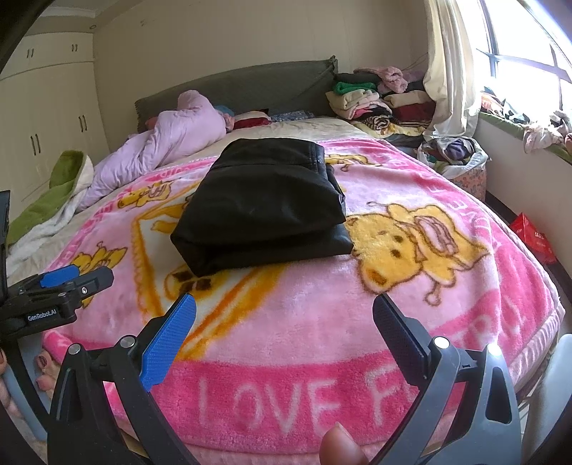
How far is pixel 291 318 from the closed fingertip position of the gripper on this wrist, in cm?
8.5

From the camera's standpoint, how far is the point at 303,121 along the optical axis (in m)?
1.537

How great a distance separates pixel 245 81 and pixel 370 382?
2.268 meters

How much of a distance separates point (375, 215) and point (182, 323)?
303mm

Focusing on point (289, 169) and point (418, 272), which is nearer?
point (418, 272)

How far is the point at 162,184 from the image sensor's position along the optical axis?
2.072ft

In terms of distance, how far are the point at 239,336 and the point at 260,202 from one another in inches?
5.56

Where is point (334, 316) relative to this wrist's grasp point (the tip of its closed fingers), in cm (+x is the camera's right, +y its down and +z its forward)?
(4.7, 4.2, 6.8)

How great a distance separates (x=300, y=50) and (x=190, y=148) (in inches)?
65.79

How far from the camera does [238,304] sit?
22.1 cm

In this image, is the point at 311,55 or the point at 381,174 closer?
the point at 381,174

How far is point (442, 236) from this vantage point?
26.2 centimetres

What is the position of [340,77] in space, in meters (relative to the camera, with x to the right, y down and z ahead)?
(0.467, -1.291, 1.430)

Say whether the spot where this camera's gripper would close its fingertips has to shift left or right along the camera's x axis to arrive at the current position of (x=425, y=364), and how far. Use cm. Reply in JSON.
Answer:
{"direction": "right", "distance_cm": 4.9}

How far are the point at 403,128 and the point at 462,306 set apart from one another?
1.670m

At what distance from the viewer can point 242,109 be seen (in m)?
1.825

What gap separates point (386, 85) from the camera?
1305 mm

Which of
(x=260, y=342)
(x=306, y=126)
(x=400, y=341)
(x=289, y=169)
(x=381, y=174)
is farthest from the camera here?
(x=306, y=126)

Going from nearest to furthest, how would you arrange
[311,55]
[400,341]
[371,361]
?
[400,341] → [371,361] → [311,55]

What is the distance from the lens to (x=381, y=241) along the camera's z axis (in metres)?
0.265

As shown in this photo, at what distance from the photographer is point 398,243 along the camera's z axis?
0.259m

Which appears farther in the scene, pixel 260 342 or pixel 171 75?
pixel 171 75

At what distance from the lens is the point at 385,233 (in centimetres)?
27.9

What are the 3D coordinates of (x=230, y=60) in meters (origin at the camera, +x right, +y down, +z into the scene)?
(-0.551, -1.782, 1.679)

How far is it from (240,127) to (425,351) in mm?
1883

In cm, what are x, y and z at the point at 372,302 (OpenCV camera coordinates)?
(9.0, 6.8, 20.2)

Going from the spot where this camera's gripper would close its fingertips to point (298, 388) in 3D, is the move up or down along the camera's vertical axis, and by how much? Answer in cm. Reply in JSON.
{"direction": "down", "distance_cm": 9.0}
